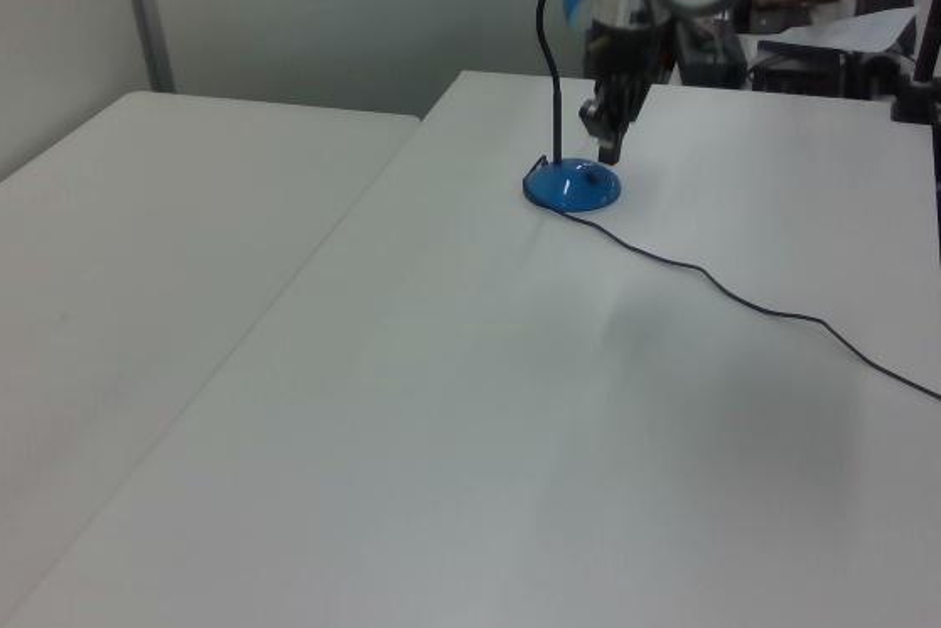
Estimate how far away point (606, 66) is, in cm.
111.6
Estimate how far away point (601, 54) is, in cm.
111.4
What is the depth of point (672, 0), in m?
0.949
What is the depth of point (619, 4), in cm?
106.0
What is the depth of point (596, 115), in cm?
113.0
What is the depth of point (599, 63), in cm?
112.1
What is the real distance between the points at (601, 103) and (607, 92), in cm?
1.5
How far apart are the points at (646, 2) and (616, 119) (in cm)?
14.8
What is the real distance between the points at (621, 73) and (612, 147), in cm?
11.0
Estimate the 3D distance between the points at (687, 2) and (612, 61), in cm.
17.1
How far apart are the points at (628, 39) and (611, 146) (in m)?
0.145
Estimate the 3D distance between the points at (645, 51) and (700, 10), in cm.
15.5
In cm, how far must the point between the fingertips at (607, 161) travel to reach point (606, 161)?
1.6
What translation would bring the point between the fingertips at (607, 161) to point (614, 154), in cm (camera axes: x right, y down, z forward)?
0.4, -0.4, -1.9
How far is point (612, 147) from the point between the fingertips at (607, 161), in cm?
2.7
